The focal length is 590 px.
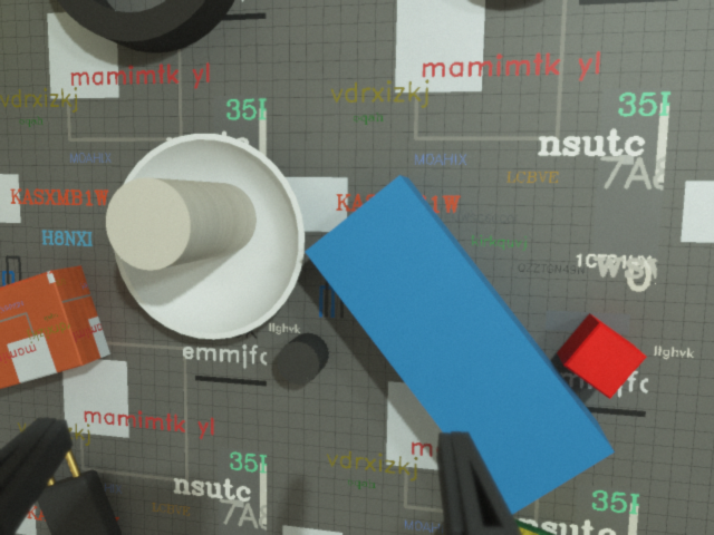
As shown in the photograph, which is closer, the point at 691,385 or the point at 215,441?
the point at 691,385

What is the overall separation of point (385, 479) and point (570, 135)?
0.668 ft

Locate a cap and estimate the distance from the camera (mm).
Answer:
[302, 358], 301 mm

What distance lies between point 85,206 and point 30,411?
13.3cm

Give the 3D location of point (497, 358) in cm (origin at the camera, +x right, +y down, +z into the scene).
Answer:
(6.3, 4.1, 26.5)

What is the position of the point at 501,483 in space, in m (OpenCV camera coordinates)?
(0.067, 0.100, 0.271)

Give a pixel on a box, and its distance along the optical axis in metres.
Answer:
(48, 326), 0.321 metres

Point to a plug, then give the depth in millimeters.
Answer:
(77, 504), 346 millimeters

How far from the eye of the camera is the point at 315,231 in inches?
12.34

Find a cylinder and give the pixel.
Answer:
(177, 221)

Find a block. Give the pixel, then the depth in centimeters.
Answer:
[459, 343], 26.8 centimeters

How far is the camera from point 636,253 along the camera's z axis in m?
0.284

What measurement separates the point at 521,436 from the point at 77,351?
0.235 metres

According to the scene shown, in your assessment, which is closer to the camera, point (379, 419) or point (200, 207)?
point (200, 207)

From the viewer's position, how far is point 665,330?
285 mm

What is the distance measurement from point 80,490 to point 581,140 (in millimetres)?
337

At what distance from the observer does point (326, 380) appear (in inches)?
12.66

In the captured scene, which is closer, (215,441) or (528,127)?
(528,127)

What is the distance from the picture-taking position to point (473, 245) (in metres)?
0.298

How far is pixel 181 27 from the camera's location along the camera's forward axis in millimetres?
293

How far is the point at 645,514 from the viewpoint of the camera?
0.297 m

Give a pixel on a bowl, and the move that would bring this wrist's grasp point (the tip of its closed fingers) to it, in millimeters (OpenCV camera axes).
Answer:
[234,276], offset (-45, -31, 196)

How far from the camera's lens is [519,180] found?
0.952 ft
